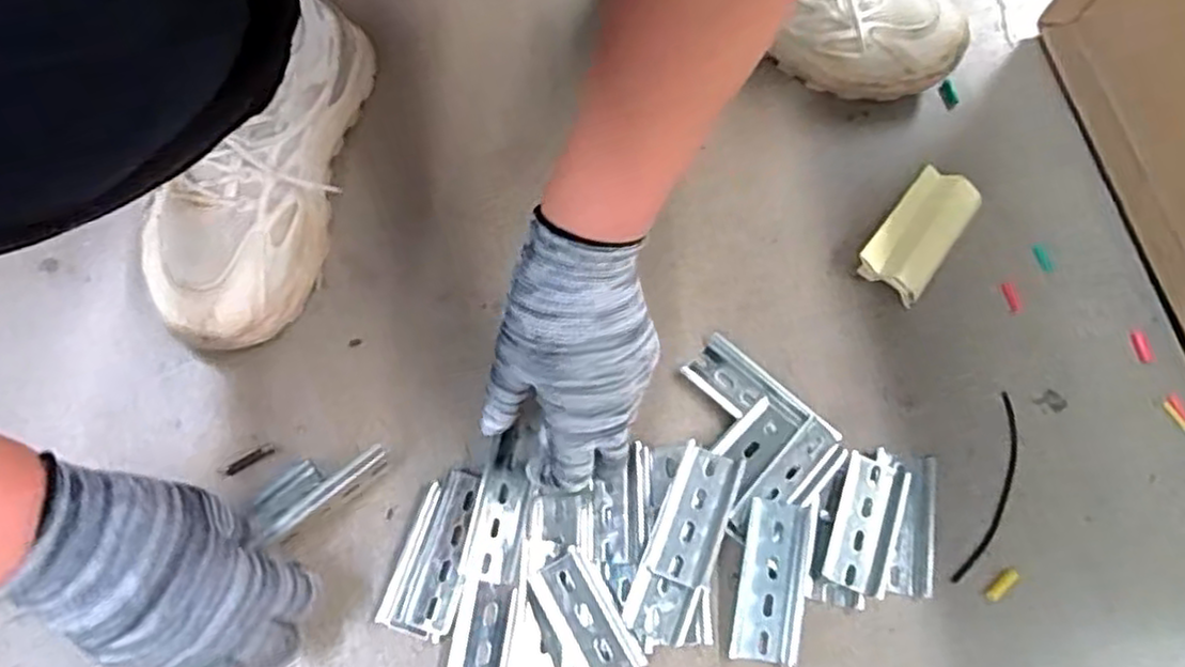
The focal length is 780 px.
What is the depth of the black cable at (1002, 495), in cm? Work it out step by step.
Edges: (1010, 395), (958, 583)
Physical size ≈ 11.7 cm
Apparent size = √((1010 - 958)² + (583 - 395)²) = 195 px
Depth = focal length × physical size / apparent size = 780 × 11.7 / 195 = 46.8 cm
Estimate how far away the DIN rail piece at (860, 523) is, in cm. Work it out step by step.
Edges: (883, 450), (847, 591)
Physical size ≈ 8.4 cm
Apparent size = √((883 - 847)² + (591 - 450)²) = 146 px
Depth = focal length × physical size / apparent size = 780 × 8.4 / 146 = 44.9 cm
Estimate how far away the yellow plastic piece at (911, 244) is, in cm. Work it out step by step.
Edges: (957, 174), (883, 284)
Physical size ≈ 9.0 cm
Apparent size = √((957 - 883)² + (284 - 174)²) = 133 px
Depth = focal length × physical size / apparent size = 780 × 9.0 / 133 = 52.8 cm
